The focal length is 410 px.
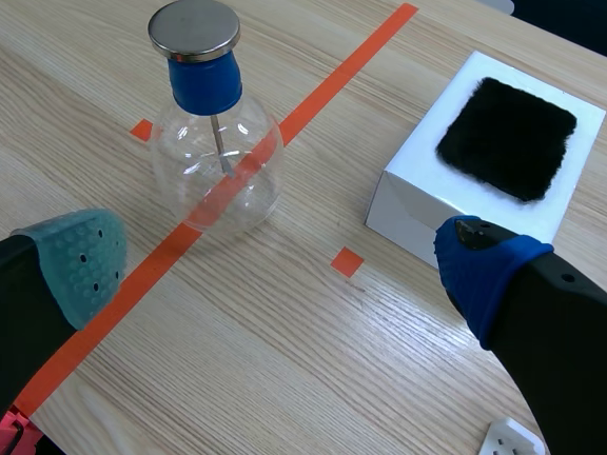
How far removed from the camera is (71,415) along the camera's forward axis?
10.39 inches

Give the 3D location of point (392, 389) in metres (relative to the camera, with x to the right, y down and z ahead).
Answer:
(0.060, 0.110, 0.279)

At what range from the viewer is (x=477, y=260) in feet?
0.338

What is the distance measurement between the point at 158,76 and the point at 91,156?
0.107 metres

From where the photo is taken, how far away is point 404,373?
0.284 metres

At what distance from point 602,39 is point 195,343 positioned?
616mm

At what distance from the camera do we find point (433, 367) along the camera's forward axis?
28.6cm

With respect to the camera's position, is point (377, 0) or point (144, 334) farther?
point (377, 0)

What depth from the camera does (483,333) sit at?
0.104m

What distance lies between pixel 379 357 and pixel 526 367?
0.207 m

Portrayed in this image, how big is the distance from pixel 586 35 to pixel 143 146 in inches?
22.82

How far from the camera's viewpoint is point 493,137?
0.279m

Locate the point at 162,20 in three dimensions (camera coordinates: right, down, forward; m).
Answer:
(-0.072, -0.107, 0.210)

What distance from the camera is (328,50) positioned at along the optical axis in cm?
43.4

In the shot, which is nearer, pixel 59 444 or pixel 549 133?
pixel 59 444

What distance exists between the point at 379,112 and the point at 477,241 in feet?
1.039

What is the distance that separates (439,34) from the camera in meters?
0.457

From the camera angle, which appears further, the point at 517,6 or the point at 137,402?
the point at 517,6

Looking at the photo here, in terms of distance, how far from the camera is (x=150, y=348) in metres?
0.285

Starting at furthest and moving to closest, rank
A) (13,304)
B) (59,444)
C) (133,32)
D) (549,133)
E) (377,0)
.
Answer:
1. (377,0)
2. (133,32)
3. (549,133)
4. (59,444)
5. (13,304)

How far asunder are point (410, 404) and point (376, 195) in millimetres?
144

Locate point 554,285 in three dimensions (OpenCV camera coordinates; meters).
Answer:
(0.050, 0.012, 0.080)

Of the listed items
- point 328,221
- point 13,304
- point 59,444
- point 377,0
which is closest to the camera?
point 13,304
